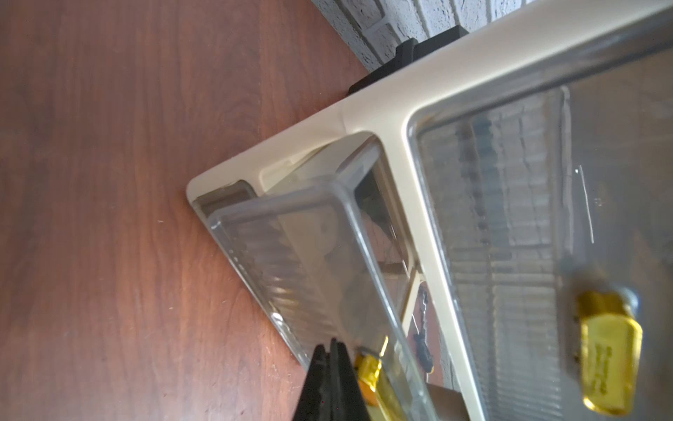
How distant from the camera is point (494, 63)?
0.215ft

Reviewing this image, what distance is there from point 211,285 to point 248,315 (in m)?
0.042

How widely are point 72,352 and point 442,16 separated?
55.6 cm

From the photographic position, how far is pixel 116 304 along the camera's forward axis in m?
0.136

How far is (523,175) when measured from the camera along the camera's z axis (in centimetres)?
7.5

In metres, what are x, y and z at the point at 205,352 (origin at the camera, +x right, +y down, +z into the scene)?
(-0.091, 0.092, 0.171)

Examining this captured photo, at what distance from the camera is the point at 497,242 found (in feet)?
0.292

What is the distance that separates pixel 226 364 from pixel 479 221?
195 mm

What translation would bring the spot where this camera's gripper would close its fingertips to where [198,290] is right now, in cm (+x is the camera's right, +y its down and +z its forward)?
(-9.7, 0.0, 7.6)

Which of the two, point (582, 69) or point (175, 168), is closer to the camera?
point (582, 69)

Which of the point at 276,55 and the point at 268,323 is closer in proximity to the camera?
the point at 268,323

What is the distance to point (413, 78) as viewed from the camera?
7.5 cm

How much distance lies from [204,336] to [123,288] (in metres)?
0.061

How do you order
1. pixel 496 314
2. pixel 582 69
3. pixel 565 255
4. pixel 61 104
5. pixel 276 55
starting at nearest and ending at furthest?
pixel 582 69 → pixel 565 255 → pixel 496 314 → pixel 61 104 → pixel 276 55

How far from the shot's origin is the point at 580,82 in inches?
2.41

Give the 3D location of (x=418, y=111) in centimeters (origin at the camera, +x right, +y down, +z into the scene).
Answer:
(2.9, -3.2, 7.7)

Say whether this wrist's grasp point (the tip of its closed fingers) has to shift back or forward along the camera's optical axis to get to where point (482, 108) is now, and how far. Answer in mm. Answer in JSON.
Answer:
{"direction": "back", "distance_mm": 24}

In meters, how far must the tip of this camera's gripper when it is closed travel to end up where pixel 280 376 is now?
0.160

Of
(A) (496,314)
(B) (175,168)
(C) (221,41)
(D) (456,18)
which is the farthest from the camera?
(D) (456,18)

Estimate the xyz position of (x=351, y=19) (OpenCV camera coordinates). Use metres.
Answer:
(0.033, -0.298, 0.381)

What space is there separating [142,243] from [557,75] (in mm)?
205

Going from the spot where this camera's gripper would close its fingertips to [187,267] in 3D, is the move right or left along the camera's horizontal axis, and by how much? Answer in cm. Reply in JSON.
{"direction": "left", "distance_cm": 10.2}

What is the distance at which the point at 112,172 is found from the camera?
0.462 ft

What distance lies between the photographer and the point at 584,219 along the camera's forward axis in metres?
0.074

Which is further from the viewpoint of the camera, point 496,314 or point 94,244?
point 94,244

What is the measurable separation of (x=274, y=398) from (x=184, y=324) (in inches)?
4.28

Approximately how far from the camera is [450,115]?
75 mm
